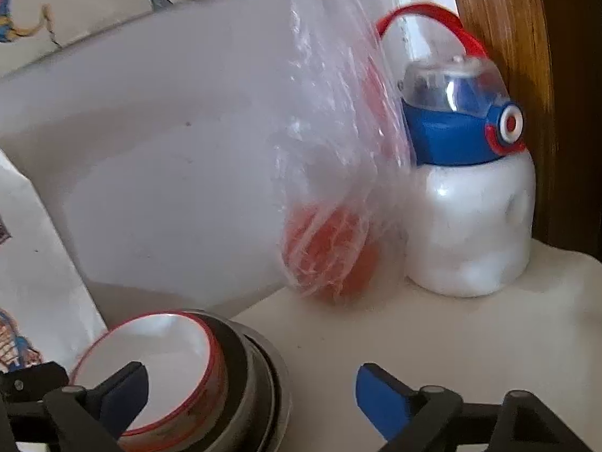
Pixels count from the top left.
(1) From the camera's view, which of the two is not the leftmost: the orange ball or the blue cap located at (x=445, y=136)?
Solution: The blue cap
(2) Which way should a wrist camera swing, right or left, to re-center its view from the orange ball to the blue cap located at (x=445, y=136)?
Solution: Right
